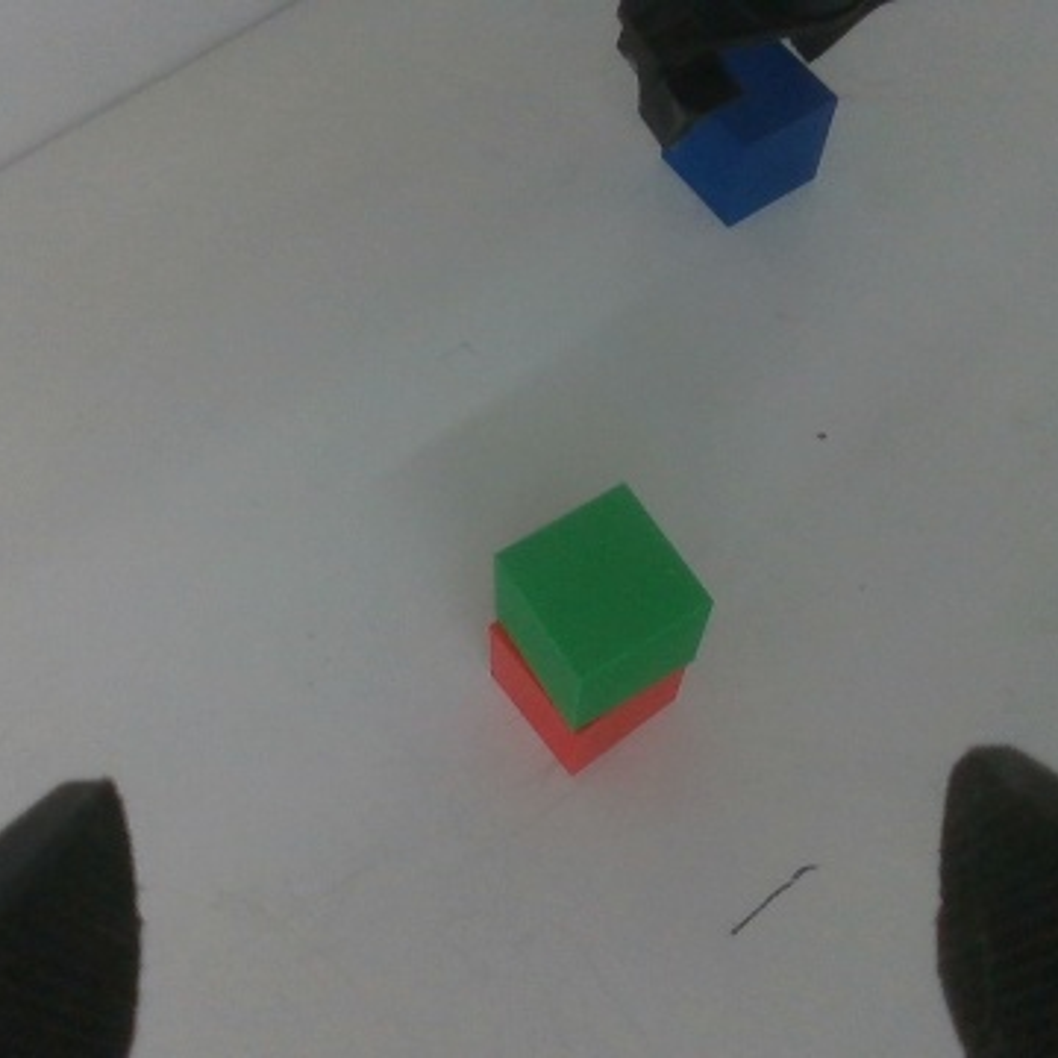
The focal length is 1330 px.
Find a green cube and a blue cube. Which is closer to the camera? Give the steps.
Green cube: pixel (601, 598), depth ~ 39.7 cm
Blue cube: pixel (745, 157), depth ~ 56.5 cm
Depths: 39.7 < 56.5
Closer: green cube
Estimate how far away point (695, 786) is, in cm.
47.9
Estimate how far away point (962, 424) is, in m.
0.549
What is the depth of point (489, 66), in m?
0.674
